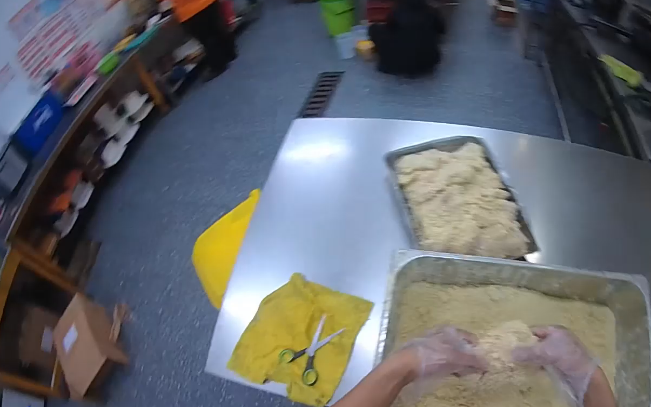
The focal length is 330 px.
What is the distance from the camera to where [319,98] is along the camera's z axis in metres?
2.48

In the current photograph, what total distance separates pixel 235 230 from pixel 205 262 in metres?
0.17

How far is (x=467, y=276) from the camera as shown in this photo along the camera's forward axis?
1.839 feet

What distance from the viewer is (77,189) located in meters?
2.11

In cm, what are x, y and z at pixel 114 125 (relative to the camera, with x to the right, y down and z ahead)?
(-185.1, -73.4, 241.9)

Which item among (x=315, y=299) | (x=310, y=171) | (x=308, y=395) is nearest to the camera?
(x=308, y=395)

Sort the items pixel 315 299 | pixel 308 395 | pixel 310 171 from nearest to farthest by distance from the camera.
pixel 308 395 < pixel 315 299 < pixel 310 171

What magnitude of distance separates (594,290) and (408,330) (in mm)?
396

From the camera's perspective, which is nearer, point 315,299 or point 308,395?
point 308,395

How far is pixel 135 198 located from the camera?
2.25 metres

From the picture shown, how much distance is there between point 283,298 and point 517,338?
50.2 cm

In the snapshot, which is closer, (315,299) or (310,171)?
(315,299)

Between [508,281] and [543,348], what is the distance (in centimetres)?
20.4

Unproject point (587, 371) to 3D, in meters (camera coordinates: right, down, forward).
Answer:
(0.328, 0.205, 0.283)

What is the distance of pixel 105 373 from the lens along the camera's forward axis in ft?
5.26

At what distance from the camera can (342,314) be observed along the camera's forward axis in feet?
2.19

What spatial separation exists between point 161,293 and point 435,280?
5.844 feet

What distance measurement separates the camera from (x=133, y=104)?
251.3cm

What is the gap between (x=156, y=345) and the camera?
5.385 ft

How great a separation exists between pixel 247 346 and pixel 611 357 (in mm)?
807

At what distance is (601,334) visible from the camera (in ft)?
1.54

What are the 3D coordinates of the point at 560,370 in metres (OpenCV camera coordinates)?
(0.301, 0.210, 0.312)
